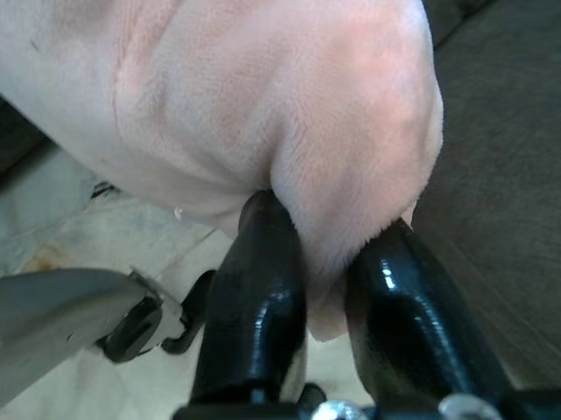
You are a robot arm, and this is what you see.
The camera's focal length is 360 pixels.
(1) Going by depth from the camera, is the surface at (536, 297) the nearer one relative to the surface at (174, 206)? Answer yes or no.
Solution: no
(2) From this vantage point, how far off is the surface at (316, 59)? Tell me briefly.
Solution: Roughly 6.2 centimetres from the viewpoint.
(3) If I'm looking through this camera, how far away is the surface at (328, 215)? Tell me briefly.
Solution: Depth: 6.2 centimetres.
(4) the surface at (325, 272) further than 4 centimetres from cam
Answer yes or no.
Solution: yes
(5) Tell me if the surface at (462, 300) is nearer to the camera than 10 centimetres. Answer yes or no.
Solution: yes
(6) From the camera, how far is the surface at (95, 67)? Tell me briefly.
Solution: 8.9 centimetres, roughly.
